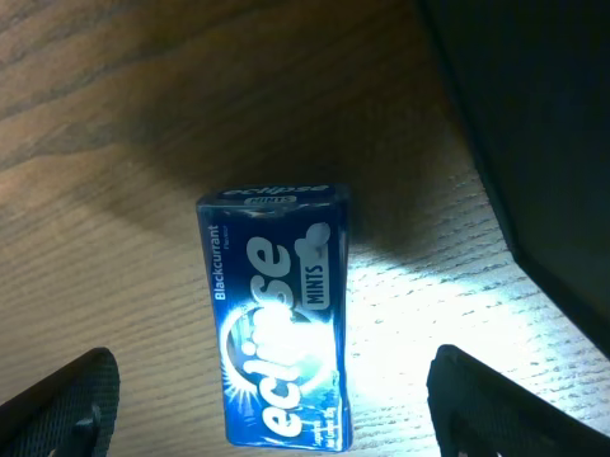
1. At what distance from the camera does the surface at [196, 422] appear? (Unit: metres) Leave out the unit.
0.15
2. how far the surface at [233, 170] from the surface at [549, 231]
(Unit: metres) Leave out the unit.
0.09
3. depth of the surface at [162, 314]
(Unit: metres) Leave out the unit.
0.14
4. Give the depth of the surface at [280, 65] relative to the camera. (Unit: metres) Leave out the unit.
0.11
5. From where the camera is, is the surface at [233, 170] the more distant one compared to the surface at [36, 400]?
Yep
